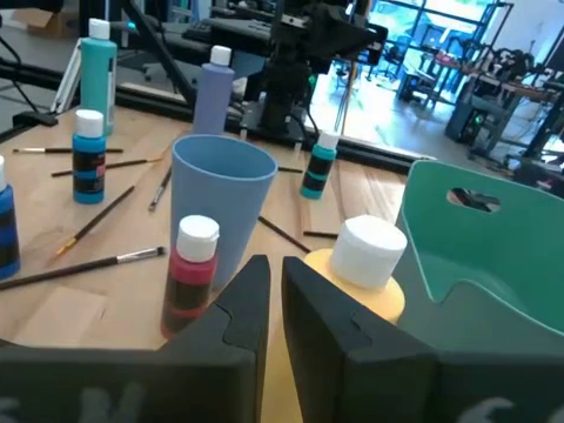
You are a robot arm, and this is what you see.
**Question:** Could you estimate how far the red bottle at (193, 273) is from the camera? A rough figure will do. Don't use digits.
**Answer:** ten inches

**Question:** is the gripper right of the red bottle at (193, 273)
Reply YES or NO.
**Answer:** YES

